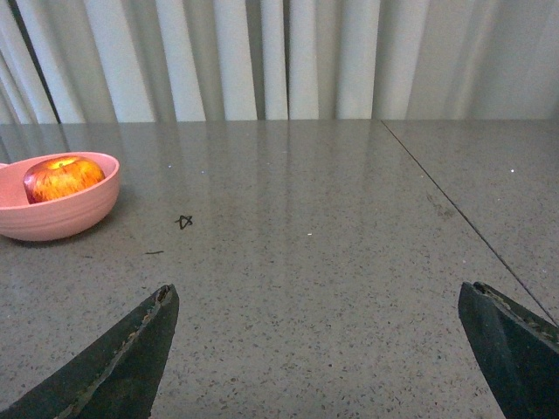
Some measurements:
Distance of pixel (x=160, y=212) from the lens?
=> 39.1 centimetres
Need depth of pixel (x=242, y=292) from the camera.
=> 28.0 centimetres
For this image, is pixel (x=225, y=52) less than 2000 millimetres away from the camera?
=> yes
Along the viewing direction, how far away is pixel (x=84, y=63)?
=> 68.6 centimetres
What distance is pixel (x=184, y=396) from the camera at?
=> 20.6 centimetres
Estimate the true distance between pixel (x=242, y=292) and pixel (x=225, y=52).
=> 53.2 centimetres
